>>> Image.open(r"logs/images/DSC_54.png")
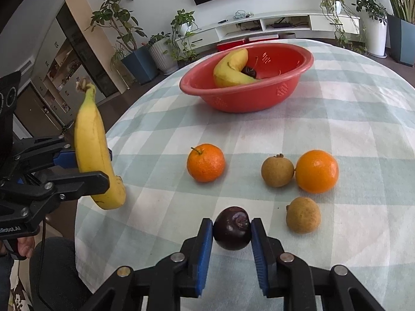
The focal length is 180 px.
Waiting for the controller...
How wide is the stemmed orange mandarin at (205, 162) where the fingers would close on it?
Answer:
~1.5 inches
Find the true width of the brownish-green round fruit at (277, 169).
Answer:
~1.1 inches
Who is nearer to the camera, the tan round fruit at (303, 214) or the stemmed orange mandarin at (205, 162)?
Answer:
the tan round fruit
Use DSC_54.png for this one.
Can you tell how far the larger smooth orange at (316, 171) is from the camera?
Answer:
~5.0 inches
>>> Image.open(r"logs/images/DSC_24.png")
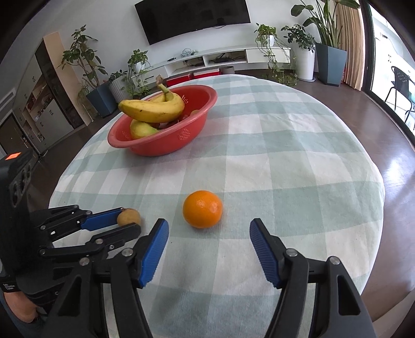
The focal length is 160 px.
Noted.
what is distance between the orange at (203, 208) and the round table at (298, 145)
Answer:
~6.2 inches
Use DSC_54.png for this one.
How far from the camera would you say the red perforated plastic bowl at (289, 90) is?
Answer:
~8.0 inches
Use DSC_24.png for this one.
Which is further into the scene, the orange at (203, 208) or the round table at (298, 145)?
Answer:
the round table
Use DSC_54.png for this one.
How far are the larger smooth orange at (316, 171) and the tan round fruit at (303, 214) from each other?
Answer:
~1.4 inches
